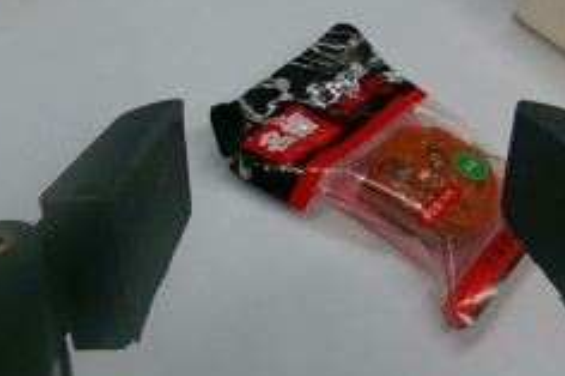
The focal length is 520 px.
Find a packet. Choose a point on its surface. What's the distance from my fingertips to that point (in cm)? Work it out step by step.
Where the fingertips would meet: at (339, 138), depth ≈ 10.8 cm
Packet: at (336, 132), depth ≈ 26.0 cm
Forward = object depth - fingertip depth = 26.0 - 10.8 = 15.2 cm
Right of the fingertips ≈ 0.5 cm
Down from the fingertips ≈ -0.9 cm
Straight-line distance = sqrt(forward^2 + right^2 + down^2) = sqrt(15.2^2 + 0.5^2 + (-0.9)^2) = 15.2 cm
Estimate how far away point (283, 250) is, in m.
0.226
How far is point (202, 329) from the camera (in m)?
0.198
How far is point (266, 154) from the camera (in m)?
0.244
